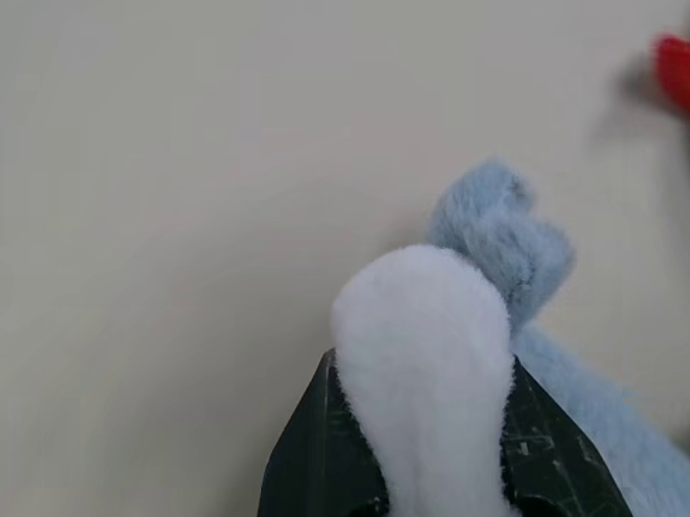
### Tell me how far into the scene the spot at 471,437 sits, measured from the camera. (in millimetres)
about 64mm

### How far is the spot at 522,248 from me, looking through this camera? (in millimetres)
about 83mm

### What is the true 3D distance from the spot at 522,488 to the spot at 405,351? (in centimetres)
about 2.1cm

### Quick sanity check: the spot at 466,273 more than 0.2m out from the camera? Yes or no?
no

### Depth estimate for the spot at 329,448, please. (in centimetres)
about 6.6cm

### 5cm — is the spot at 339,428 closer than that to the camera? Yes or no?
no

